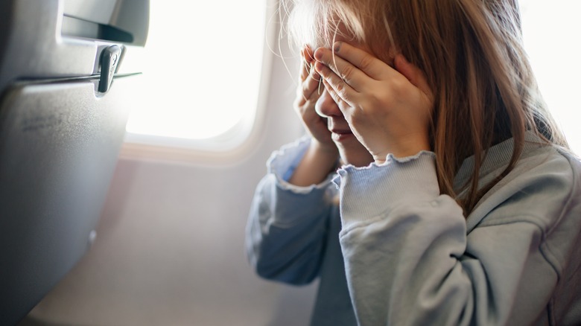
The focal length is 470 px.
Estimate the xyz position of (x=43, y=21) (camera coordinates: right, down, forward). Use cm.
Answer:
(-18, -10, 34)

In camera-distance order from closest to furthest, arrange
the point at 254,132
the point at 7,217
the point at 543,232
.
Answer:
the point at 7,217
the point at 543,232
the point at 254,132

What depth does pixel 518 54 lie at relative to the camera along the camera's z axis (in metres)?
0.61

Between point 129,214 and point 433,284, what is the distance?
2.38 ft

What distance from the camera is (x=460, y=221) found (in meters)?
0.52

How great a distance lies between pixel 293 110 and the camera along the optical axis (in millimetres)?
997

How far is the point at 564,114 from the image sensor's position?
37.7 inches

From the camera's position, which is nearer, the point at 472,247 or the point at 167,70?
the point at 472,247

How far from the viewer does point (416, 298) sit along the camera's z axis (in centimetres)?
51

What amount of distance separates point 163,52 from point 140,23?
0.40m

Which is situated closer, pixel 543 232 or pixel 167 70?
pixel 543 232

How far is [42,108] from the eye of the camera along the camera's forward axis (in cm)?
39

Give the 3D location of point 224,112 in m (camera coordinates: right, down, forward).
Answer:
(-0.15, -0.11, 1.05)

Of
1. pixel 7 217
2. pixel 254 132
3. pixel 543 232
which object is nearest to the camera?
pixel 7 217

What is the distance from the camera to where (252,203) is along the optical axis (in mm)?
1043

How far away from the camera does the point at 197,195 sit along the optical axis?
103 centimetres

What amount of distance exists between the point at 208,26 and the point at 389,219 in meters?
0.67

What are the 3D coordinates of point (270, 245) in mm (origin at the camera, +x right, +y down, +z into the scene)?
(-37, 149, 860)

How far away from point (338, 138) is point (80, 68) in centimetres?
35

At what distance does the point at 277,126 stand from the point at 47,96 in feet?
2.11

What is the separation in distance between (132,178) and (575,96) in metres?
0.92

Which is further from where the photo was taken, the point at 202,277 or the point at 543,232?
the point at 202,277

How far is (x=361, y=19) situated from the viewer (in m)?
0.58
